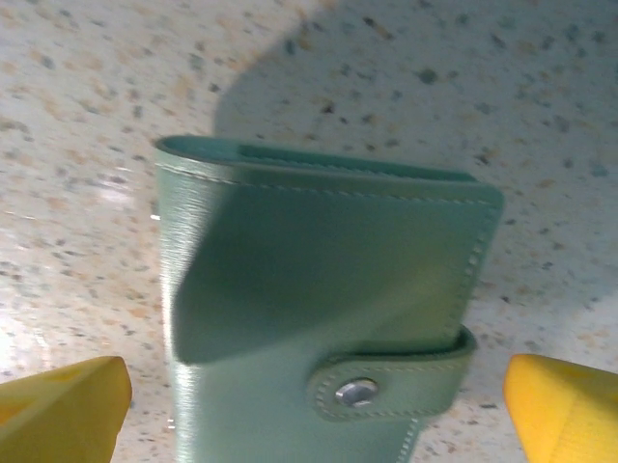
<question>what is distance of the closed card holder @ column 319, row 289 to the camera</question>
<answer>70 mm</answer>
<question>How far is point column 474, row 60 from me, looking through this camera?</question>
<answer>82 mm</answer>
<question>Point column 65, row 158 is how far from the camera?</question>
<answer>93 mm</answer>
